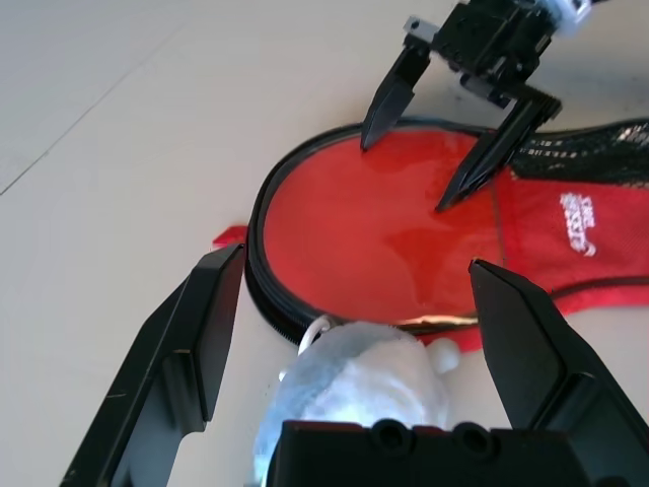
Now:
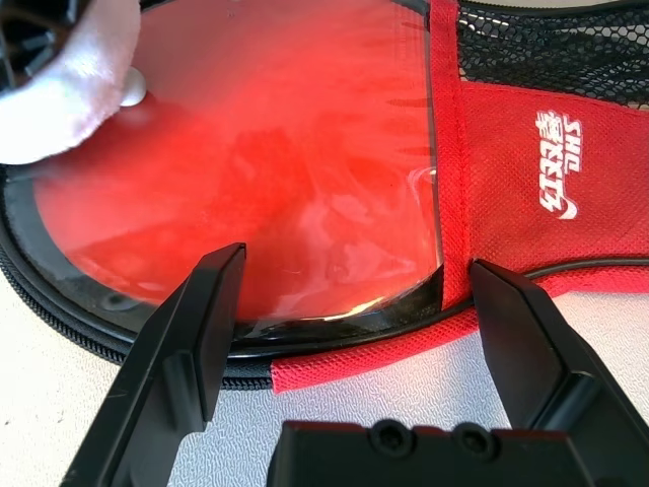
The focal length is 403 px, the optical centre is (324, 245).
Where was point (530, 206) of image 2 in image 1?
[564, 249]
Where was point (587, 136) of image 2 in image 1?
[596, 205]
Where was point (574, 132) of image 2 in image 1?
[586, 203]
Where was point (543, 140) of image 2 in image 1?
[566, 209]
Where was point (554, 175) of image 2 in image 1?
[577, 229]
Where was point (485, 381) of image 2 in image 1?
hidden
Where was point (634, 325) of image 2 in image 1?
out of view
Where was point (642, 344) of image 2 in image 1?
out of view
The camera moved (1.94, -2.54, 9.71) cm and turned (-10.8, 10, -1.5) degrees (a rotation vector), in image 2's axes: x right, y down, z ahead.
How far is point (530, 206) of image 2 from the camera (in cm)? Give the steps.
Same point in image 1: (564, 249)
Lens distortion: small
Corrected for the turn = (564, 249) rotated by (10.8, -10, 1.5) degrees = (480, 180)
Parallax in x = 480 − 530 = -50 px
Pixels from centre = 480 − 324 = 156 px
Depth = (focal length × move right − pixels from centre × move ahead) / parallax = (403 × 1.94 − 156 × 9.71) / (-50) = (781.82 − 1514.76) / (-50) = -732.94 / (-50) = 14.7 cm
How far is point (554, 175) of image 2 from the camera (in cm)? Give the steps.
Same point in image 1: (577, 229)
Lens distortion: small
Corrected for the turn = (577, 229) rotated by (10.8, -10, 1.5) degrees = (493, 161)
Parallax in x = 493 − 554 = -61 px
Pixels from centre = 493 − 324 = 169 px
Depth = (focal length × move right − pixels from centre × move ahead) / parallax = (403 × 1.94 − 169 × 9.71) / (-61) = (781.82 − 1640.99) / (-61) = -859.17 / (-61) = 14.1 cm
